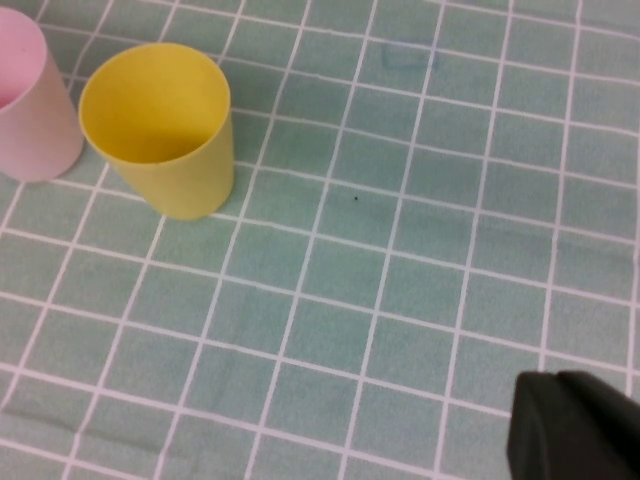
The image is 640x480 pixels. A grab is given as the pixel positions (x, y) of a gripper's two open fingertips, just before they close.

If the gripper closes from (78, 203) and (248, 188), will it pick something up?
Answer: No

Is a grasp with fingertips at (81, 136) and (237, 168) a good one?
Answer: Yes

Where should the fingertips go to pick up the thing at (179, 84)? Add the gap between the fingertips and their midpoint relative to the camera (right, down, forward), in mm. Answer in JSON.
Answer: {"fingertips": [[89, 161], [242, 105]], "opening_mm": 90, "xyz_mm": [-81, -65, 339]}

